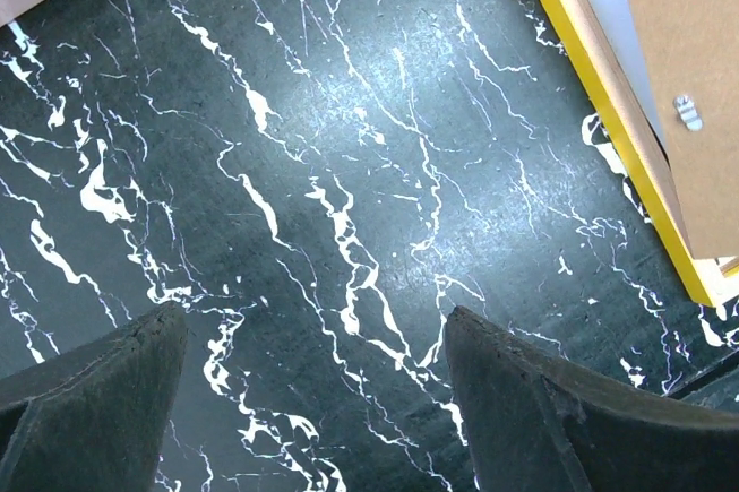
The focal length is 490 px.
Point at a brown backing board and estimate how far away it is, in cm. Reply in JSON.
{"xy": [721, 27], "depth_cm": 25.6}
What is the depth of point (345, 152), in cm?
33.7
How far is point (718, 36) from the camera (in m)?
0.259
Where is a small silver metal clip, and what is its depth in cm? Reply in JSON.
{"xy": [685, 106], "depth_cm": 28.7}
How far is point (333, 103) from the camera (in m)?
0.332
